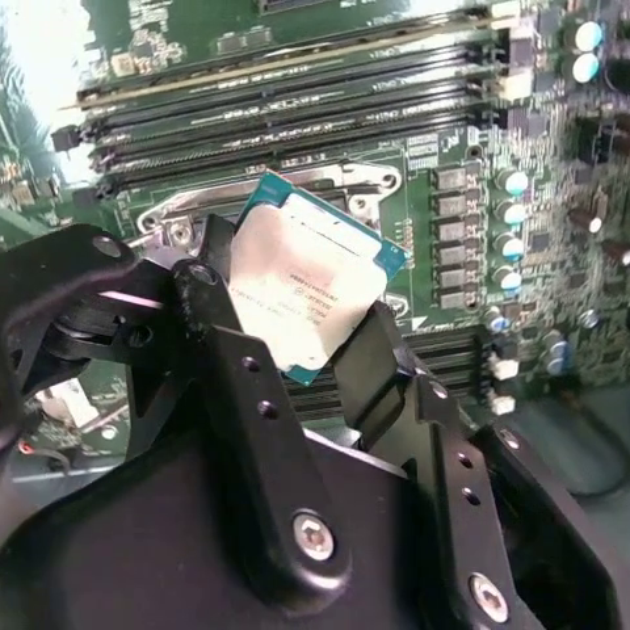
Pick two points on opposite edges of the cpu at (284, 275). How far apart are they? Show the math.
Physical size ≈ 4.3 cm
Endpoints: (233, 243), (359, 321)
Apparent size = √((359 - 233)² + (321 - 243)²) = 148 px
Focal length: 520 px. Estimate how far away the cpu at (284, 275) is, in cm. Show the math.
Distance = focal length · physical size / apparent size = 520 · 4.3 / 148 = 15.1 cm
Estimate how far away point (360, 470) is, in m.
0.091
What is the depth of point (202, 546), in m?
0.063
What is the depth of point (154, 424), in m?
0.099
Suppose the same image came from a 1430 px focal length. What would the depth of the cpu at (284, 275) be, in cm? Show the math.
Distance = focal length · physical size / apparent size = 1430 · 4.3 / 148 = 41.5 cm
